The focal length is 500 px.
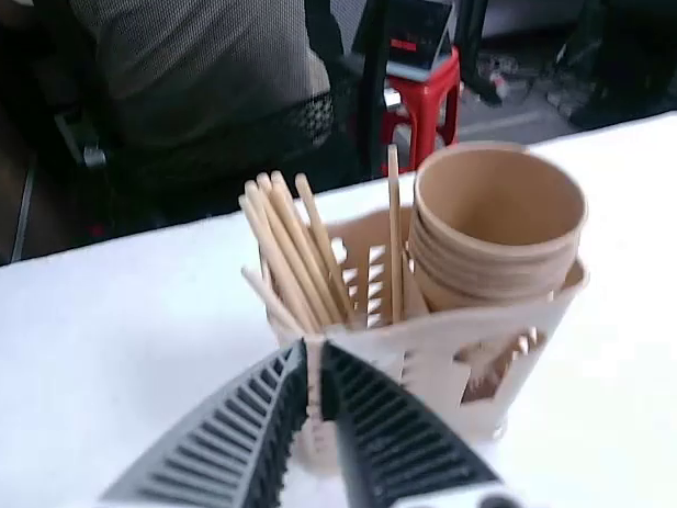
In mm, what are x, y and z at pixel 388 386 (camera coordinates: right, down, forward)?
(10, 28, 105)

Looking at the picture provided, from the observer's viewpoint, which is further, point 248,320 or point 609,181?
point 609,181

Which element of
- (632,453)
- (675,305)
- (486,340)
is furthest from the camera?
(675,305)

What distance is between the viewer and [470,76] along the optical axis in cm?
174.6

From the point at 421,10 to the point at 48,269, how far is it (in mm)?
1066

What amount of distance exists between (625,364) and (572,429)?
73mm

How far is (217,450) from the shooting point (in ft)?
0.283

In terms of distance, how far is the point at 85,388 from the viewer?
348mm

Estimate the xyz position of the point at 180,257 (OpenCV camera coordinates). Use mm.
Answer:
(-139, 3, 435)

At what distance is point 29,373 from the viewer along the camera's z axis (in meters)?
0.356

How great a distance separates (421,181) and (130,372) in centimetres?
25.5

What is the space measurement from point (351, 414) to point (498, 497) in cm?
3.4

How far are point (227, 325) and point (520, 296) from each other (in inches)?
9.47

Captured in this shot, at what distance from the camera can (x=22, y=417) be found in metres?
0.333

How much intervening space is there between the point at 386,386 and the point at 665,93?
1773mm

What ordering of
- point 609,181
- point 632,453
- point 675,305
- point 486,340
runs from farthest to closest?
1. point 609,181
2. point 675,305
3. point 632,453
4. point 486,340

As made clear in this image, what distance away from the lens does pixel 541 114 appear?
167.2 cm

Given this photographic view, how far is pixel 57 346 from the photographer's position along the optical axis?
1.221ft

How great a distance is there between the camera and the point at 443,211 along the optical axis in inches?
10.38

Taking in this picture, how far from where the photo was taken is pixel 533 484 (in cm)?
31.1

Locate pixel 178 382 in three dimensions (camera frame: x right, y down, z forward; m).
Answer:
(-0.114, 0.091, 0.354)

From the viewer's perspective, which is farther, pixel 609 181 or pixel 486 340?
pixel 609 181
